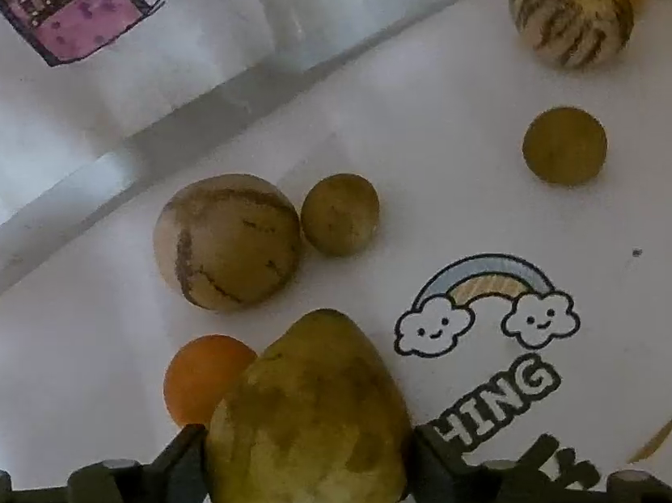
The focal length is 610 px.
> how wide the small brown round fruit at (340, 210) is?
2.7 cm.
